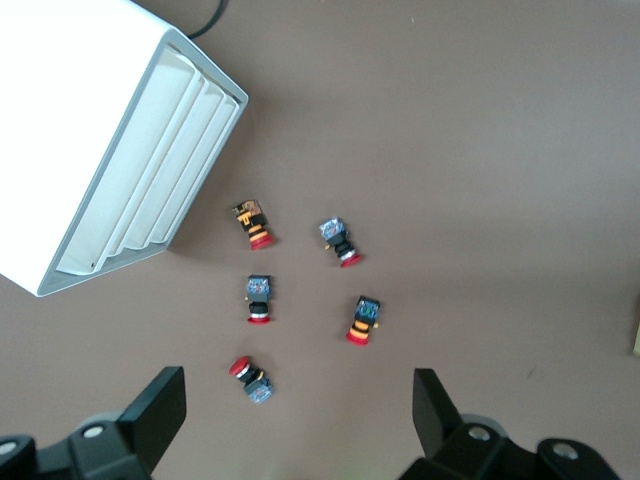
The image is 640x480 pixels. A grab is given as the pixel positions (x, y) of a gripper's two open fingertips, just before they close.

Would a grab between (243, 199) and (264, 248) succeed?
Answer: Yes

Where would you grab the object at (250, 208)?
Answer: [[240, 230], [269, 216]]

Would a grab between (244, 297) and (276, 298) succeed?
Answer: Yes

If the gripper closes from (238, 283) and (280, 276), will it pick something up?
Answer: Yes

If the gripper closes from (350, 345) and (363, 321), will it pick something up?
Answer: No

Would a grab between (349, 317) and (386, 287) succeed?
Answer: No

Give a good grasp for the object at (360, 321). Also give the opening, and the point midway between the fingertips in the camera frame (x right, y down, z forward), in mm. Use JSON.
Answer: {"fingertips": [[346, 313], [380, 323]], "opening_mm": 58, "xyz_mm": [67, 124, 647]}

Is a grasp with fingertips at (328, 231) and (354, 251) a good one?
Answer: No

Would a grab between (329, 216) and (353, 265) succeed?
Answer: Yes

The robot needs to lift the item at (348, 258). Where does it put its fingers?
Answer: [[327, 250], [356, 233]]

